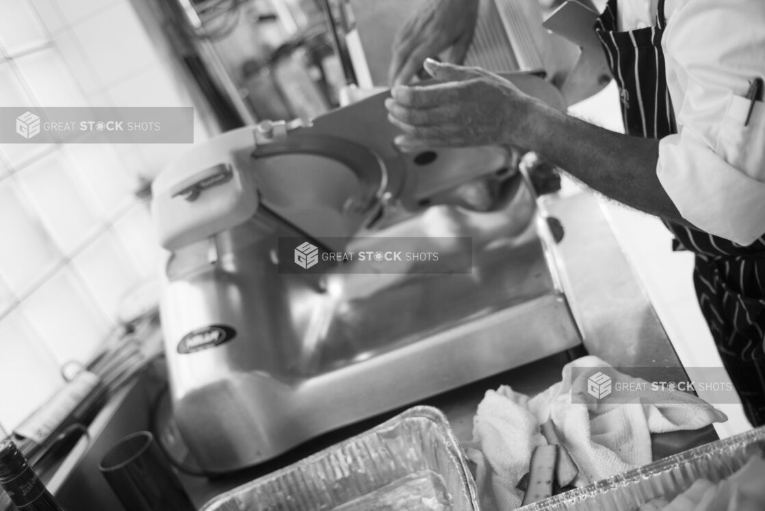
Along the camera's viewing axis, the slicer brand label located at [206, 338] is 47.4 inches out.
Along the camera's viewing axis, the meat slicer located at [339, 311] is 52.3 inches out.
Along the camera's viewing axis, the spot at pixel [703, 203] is 37.8 inches out.
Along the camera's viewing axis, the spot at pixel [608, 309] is 50.0 inches out.
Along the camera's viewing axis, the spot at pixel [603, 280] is 52.6 inches out.
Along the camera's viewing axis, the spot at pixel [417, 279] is 53.2 inches out.
